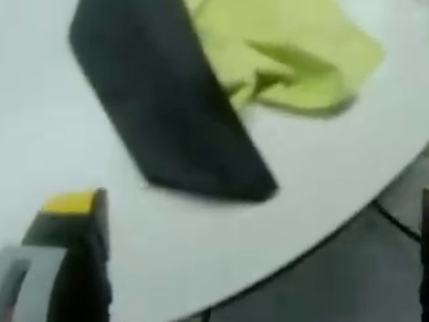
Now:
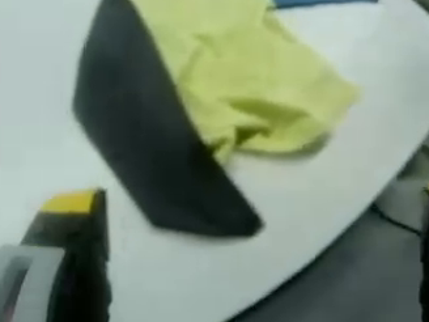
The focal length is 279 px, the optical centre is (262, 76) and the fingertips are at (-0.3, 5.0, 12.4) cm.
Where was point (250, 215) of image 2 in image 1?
[264, 175]
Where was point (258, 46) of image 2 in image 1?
out of view
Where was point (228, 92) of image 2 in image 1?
[248, 33]
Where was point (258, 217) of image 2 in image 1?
[274, 179]
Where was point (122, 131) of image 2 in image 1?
[124, 64]
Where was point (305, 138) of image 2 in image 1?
[330, 95]
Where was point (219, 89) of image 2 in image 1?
[238, 29]
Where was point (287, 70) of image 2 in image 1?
[311, 19]
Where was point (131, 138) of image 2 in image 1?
[134, 73]
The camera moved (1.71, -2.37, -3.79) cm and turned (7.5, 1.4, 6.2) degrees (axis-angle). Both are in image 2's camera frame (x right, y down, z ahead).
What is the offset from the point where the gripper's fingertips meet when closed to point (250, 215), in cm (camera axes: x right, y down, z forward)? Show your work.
Same point in image 1: (264, 175)
Lens distortion: too large to triangulate
Depth by eye ≈ 24.0 cm
Right of the camera ≈ -1.2 cm
Down from the camera ≈ 13.2 cm
From the fingertips = (right, down, depth) - fingertips = (-1.2, 13.2, 24.0) - (-0.3, 5.0, 12.4) = (-0.9, 8.2, 11.6) cm
If I closed now, would that point be between the fingertips? no
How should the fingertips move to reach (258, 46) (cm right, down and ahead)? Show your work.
Same point in image 1: out of view, so can't triangulate
Depth by eye ≈ 37.4 cm
Right of the camera = (x - centre x) · depth / focal length = (258 - 262) · 37.4 / 279 = -0.5 cm
Down from the camera = (y - centre y) · depth / focal length = (46 - 76) · 37.4 / 279 = -4.0 cm
From the fingertips = (right, down, depth) - fingertips = (-0.5, -4.0, 37.4) - (-0.3, 5.0, 12.4) = (-0.2, -9.0, 25.0) cm
If I closed now, would that point be between the fingertips? no
